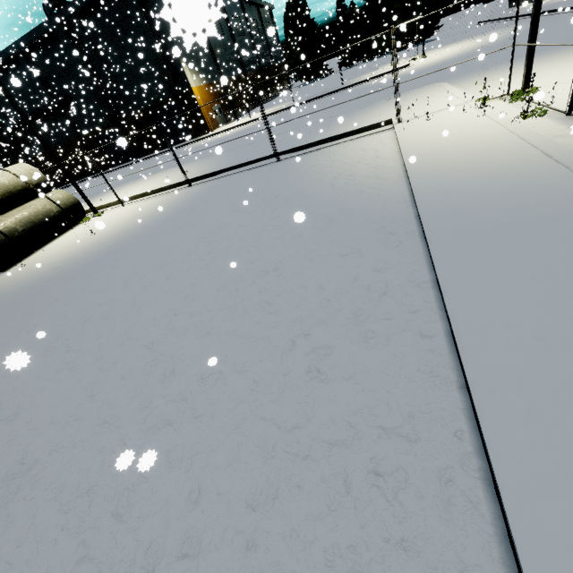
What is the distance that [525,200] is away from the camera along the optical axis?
4.77m

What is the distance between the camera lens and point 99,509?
10.1ft

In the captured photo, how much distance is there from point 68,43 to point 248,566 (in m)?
48.6

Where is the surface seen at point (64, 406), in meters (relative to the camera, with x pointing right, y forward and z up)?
(-3.56, 4.60, -1.92)

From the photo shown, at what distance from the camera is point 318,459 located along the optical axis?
2.80 metres

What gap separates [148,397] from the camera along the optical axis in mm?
4160

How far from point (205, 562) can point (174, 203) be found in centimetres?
1316

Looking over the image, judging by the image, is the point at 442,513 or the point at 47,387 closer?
the point at 442,513

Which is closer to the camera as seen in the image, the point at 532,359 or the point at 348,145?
the point at 532,359

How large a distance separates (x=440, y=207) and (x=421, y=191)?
0.94m

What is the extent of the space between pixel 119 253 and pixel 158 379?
23.5 feet

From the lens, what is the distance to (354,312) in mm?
4180

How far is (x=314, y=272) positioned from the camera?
209 inches

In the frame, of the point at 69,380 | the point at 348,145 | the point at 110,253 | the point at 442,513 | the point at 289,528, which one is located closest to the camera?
the point at 442,513

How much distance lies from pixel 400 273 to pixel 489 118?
24.1ft

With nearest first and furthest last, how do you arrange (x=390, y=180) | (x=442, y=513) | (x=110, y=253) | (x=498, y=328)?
(x=442, y=513), (x=498, y=328), (x=390, y=180), (x=110, y=253)

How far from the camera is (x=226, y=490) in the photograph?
2842mm

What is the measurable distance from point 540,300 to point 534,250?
1.00 m

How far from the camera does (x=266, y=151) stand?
15117 mm

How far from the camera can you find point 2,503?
3.54 meters

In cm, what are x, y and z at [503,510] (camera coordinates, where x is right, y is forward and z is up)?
(156, 206, -162)

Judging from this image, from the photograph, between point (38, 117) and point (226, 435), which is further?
point (38, 117)

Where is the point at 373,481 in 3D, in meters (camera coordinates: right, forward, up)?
(0.77, 2.52, -1.71)
